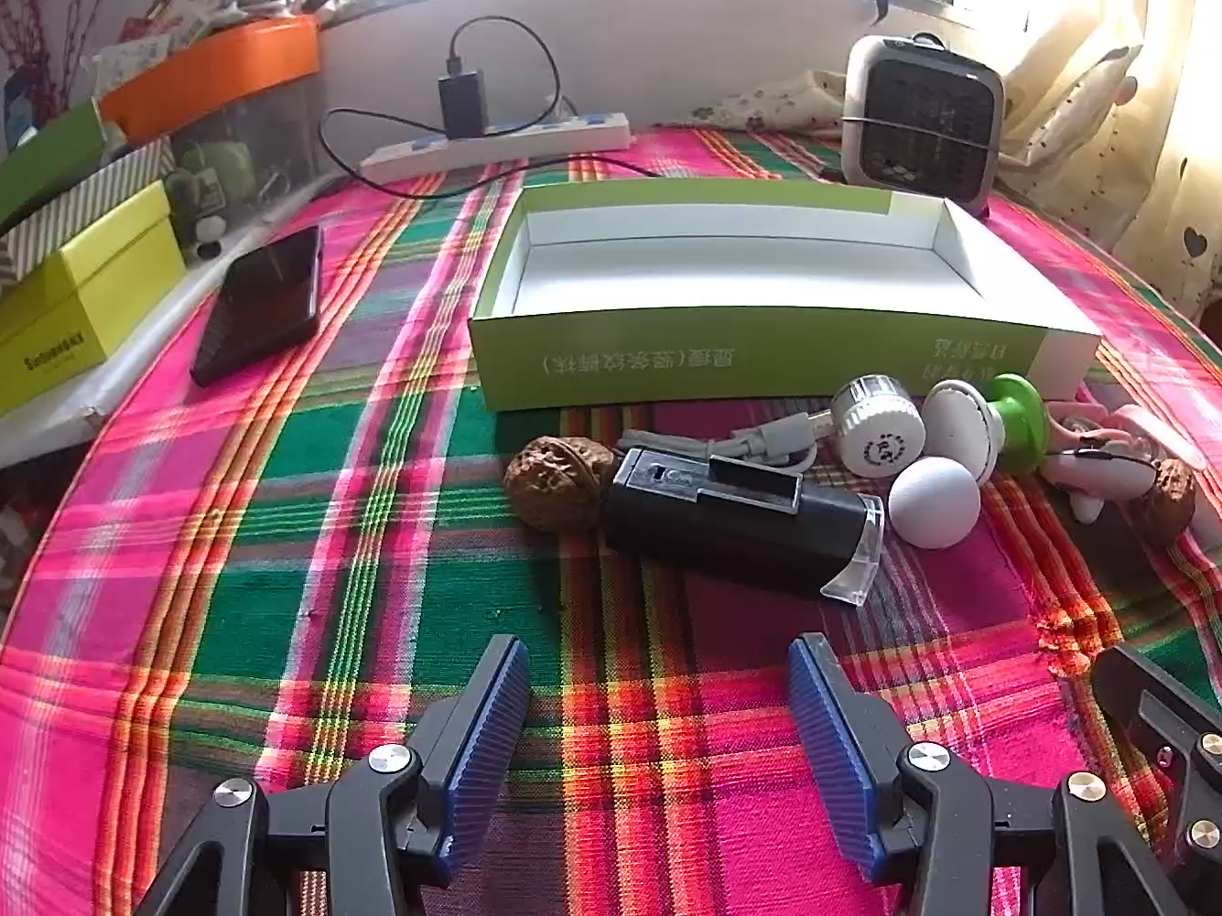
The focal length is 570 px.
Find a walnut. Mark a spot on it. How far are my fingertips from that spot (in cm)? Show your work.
Where the fingertips would meet: pixel (656, 652), depth ≈ 13.1 cm
Walnut: pixel (558, 482), depth ≈ 14.1 cm
Forward = object depth − fingertip depth = 14.1 − 13.1 = 1.0 cm
Right of the fingertips ≈ -2.5 cm
Down from the fingertips ≈ -4.0 cm
Straight-line distance = √(forward² + right² + down²) = √(1.0² + (-2.5)² + (-4.0)²) = 4.8 cm
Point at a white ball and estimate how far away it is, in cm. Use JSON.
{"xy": [934, 501], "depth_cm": 13.4}
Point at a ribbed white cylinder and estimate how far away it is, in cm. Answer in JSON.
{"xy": [879, 427], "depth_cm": 14.9}
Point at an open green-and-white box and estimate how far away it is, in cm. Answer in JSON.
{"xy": [751, 359], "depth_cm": 17.3}
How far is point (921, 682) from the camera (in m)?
0.120
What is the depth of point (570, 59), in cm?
48.4
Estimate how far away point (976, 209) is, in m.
0.330
